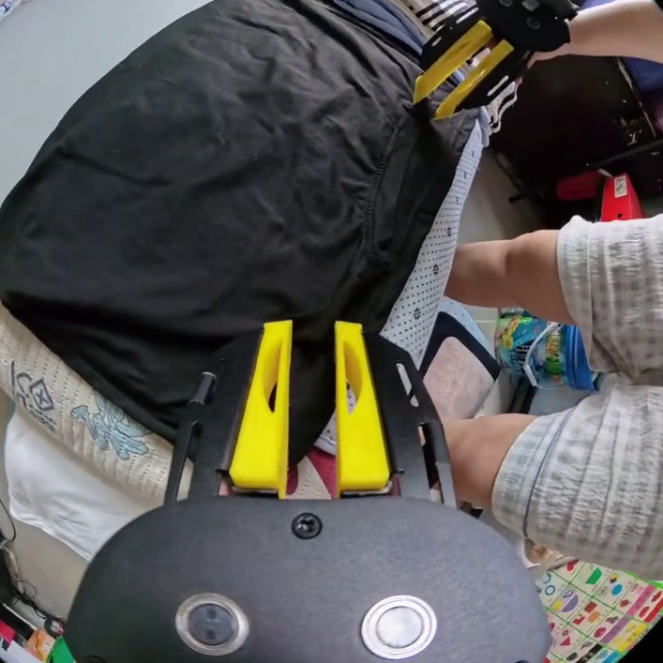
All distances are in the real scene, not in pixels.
[INFO] est. distance the spot at (97,215) to the spot at (123,329): 5 inches
[INFO] est. distance the spot at (546,361) to the spot at (238,189): 49 inches
[INFO] est. distance the spot at (474,323) to the spot at (504,278): 26 inches
[INFO] depth at the spot at (474,323): 42 inches
